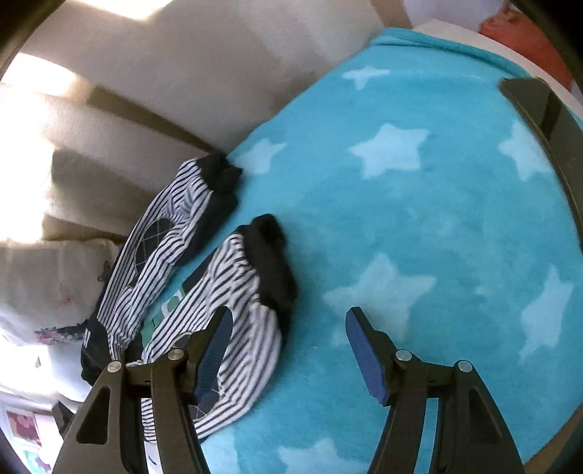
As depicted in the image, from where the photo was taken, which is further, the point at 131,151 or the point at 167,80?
the point at 131,151

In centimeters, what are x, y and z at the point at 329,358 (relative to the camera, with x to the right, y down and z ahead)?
(2.8, 7.2, 13.5)

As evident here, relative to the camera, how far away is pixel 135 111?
0.529 feet

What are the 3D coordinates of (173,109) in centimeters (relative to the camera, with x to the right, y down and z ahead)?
(-12.4, -15.3, 18.6)

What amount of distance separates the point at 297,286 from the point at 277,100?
23.4 cm

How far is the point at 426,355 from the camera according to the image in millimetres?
106

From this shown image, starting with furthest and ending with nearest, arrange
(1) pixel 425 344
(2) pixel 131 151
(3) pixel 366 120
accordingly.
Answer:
(2) pixel 131 151 > (3) pixel 366 120 > (1) pixel 425 344

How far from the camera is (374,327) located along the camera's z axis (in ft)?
0.418

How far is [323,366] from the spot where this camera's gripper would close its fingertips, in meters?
0.048

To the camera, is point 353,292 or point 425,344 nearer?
point 425,344

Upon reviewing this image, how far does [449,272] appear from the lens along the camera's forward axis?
111 millimetres

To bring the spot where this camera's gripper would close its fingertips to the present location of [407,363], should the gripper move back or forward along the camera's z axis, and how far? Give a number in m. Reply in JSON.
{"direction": "back", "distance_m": 0.061}

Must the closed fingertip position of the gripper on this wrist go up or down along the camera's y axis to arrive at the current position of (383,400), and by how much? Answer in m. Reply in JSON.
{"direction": "down", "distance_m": 0.018}

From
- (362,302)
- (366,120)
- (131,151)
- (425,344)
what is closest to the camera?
(425,344)

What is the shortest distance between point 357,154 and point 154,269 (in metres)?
0.230

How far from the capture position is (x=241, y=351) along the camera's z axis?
13.6cm

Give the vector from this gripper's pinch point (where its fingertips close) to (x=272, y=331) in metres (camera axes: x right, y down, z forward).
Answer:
(-0.011, 0.014, 0.004)

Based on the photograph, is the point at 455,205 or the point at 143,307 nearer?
the point at 455,205

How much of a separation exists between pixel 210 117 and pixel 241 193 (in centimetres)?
11.1

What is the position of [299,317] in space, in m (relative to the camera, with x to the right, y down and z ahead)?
(0.008, 0.048, 0.154)

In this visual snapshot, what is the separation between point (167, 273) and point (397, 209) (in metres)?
0.226

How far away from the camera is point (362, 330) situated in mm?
96

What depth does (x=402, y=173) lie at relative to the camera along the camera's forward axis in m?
0.141

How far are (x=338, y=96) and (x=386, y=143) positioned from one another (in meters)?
0.084

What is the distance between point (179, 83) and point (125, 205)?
17.5cm

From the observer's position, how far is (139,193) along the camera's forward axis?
9.87 inches

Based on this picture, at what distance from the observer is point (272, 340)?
0.436 ft
